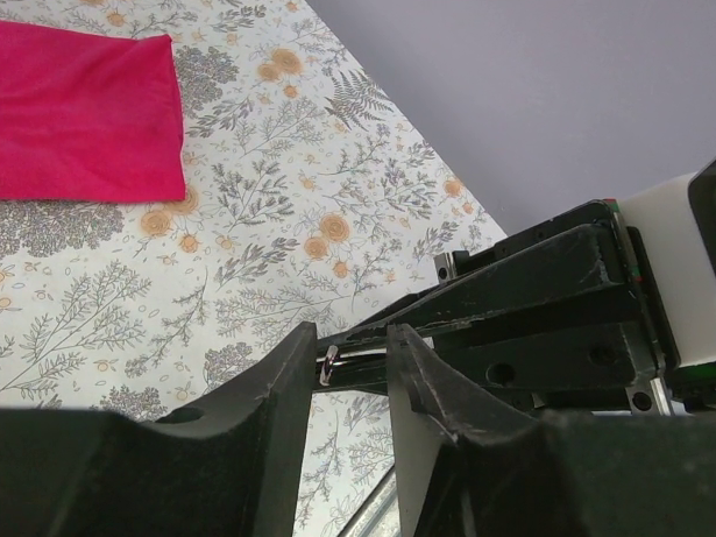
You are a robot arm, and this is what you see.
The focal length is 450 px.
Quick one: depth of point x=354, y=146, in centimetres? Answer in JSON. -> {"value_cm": 63.6}
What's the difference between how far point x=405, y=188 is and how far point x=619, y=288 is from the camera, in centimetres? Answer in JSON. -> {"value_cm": 50.6}
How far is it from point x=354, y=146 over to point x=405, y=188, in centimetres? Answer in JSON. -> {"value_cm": 9.3}
